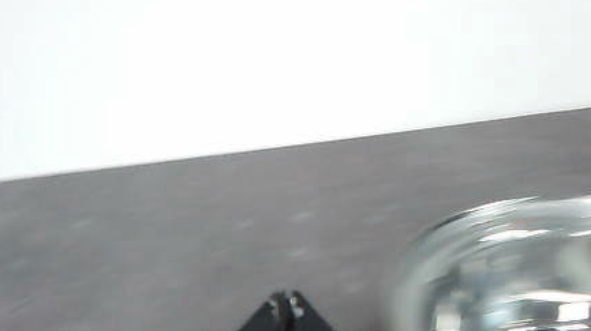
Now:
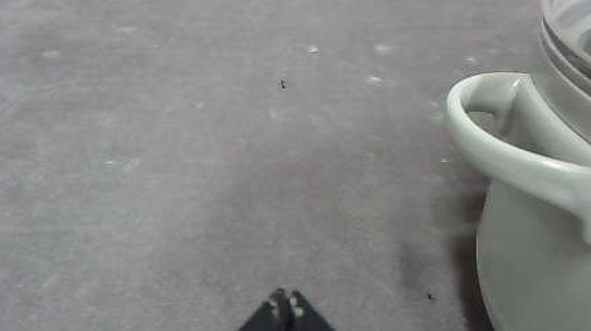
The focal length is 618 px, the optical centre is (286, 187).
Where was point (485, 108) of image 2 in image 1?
out of view
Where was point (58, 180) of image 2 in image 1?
out of view
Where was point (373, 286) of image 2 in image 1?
out of view
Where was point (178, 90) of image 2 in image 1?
[134, 287]
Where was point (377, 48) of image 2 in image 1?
[297, 212]
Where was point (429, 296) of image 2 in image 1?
out of view
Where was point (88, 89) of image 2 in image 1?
[56, 298]
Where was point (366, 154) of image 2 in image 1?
out of view
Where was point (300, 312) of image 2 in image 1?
on the gripper
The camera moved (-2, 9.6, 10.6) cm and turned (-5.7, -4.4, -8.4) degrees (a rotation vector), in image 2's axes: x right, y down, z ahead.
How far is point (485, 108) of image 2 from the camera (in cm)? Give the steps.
Match in image 1: out of view, so can't triangulate
Depth ≈ 23.2 cm
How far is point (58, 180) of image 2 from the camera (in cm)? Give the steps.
Match in image 1: out of view, so can't triangulate
Depth ≈ 39.1 cm
